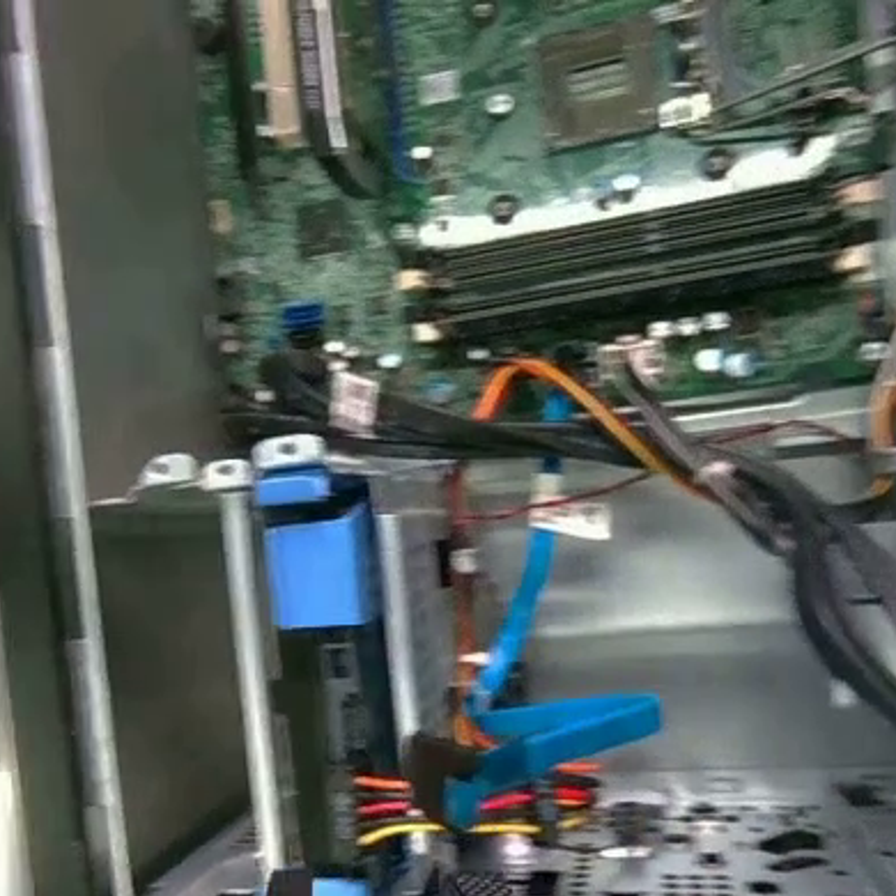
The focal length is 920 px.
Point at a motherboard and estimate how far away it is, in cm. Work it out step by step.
Pixel: (458, 184)
Endpoints: (210, 204), (881, 204)
Size in pixels = 881 - 210 = 671 px
Physical size ≈ 24.7 cm
Distance from the camera = focal length × physical size / size in pixels = 920 × 24.7 / 671 = 33.9 cm
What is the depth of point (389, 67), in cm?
34.4
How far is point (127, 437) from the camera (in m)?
0.288
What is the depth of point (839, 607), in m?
0.229
